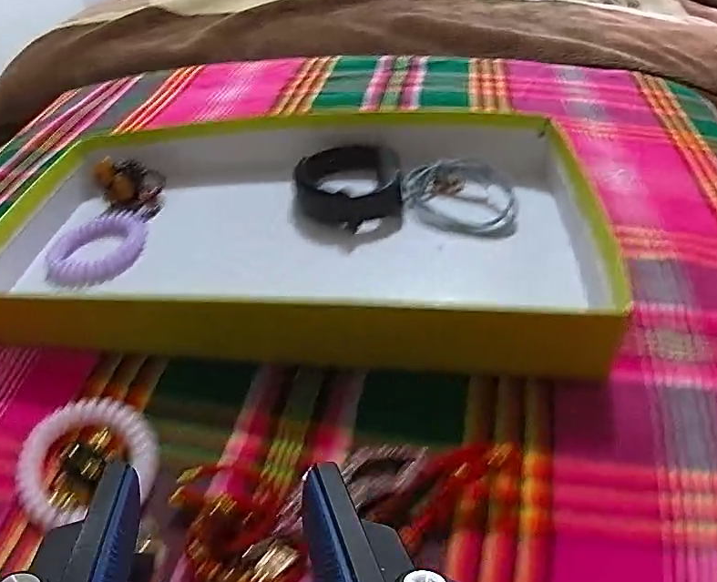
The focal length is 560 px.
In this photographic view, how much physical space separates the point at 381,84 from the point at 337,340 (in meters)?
0.284

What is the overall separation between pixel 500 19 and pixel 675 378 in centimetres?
73.7

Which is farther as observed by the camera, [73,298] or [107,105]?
[107,105]

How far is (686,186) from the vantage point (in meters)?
0.289

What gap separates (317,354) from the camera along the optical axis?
0.195 metres

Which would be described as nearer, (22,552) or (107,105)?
(22,552)

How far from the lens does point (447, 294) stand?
22.5cm

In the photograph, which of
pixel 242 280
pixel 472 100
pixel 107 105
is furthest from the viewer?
pixel 107 105

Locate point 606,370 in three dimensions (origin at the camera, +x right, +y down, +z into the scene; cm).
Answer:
(8.9, 2.5, 18.4)

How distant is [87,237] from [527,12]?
2.628 feet

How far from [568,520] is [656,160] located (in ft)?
0.821

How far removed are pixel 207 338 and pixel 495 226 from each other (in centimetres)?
14.2

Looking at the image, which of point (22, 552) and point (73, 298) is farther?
point (73, 298)

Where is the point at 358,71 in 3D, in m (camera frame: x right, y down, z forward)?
(0.007, -0.179, 0.437)

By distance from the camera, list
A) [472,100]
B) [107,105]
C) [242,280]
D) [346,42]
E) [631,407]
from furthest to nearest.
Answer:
[346,42] > [107,105] > [472,100] > [242,280] > [631,407]

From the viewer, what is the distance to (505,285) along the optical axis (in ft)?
0.746

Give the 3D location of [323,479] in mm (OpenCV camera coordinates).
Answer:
(-6, 38, 110)

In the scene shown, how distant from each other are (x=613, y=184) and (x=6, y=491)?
0.325m

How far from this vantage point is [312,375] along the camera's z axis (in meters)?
0.199

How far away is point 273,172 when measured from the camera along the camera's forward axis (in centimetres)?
30.9

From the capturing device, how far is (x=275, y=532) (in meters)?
0.147

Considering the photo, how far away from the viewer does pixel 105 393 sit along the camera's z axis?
19.6 centimetres

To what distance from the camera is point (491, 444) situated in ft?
0.570
